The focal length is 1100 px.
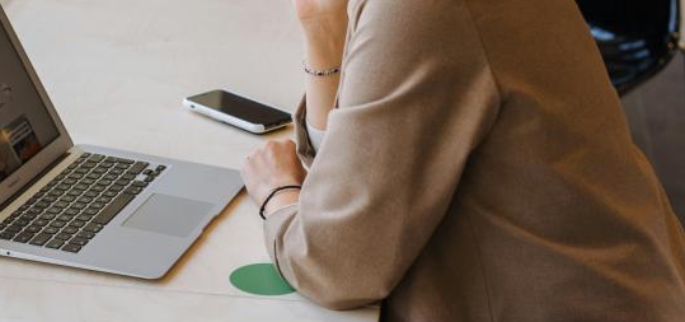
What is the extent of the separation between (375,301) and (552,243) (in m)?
0.18

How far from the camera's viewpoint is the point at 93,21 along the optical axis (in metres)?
1.80

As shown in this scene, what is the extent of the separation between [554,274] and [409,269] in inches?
5.6

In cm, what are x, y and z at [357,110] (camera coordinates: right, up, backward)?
(1, 5, -102)

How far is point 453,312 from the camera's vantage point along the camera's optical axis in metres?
1.12

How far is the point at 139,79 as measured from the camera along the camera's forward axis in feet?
5.26

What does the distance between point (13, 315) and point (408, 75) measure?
0.45 metres

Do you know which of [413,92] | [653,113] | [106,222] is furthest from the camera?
[653,113]

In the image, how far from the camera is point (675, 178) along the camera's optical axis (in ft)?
9.61

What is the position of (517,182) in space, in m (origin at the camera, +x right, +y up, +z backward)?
(0.17, -0.02, -1.05)

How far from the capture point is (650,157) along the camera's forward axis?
9.91 ft

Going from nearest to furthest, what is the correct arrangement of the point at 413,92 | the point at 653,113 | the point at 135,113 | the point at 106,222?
the point at 413,92 < the point at 106,222 < the point at 135,113 < the point at 653,113

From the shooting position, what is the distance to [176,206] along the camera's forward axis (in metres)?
1.27

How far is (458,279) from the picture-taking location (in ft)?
3.63

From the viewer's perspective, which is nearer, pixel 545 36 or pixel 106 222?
pixel 545 36

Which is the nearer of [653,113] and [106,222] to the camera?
[106,222]

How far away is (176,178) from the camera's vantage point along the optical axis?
1.33 meters

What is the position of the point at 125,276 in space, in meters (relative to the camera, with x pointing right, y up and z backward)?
(-0.23, -0.12, -1.14)

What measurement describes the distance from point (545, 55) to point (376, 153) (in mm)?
185

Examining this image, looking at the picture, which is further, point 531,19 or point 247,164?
point 247,164

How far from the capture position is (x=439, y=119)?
1.00m

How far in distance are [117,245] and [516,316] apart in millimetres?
430

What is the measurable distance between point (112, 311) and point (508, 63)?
46 centimetres
